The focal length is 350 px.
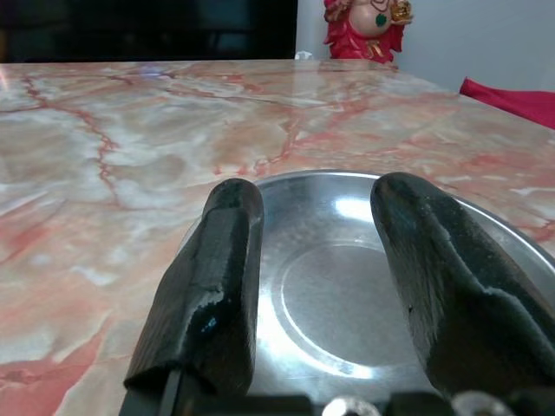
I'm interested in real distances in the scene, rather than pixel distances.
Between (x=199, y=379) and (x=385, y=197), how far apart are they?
6.2 centimetres

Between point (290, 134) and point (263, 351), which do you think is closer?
point (263, 351)

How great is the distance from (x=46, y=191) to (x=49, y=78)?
1.514ft

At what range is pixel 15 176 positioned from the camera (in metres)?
0.304

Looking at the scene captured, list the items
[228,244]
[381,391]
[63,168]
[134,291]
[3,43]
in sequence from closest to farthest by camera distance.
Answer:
[228,244], [381,391], [134,291], [63,168], [3,43]

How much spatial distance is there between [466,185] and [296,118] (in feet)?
0.745

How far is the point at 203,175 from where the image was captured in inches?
12.33

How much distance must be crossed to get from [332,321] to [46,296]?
0.509 feet

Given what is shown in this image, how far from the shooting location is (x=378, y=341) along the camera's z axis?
0.583 ft

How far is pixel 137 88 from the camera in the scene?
1.884 feet

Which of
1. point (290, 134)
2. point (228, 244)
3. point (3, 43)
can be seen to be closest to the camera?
point (228, 244)

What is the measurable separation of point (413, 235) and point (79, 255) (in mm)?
212

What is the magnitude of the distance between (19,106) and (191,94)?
23.3 cm

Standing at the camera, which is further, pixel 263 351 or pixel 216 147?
pixel 216 147

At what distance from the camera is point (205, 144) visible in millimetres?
376

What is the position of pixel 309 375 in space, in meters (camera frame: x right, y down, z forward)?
(0.014, 0.079, 0.160)

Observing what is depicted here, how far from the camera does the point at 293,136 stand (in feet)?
1.336

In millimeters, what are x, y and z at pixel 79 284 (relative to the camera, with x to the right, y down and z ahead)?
(-113, 46, 197)

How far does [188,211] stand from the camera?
262mm

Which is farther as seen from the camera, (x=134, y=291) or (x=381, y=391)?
(x=134, y=291)

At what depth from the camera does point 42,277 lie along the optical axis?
0.656 feet

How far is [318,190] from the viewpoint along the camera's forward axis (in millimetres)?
258

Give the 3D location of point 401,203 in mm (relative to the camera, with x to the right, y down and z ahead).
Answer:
(29, 0, 84)
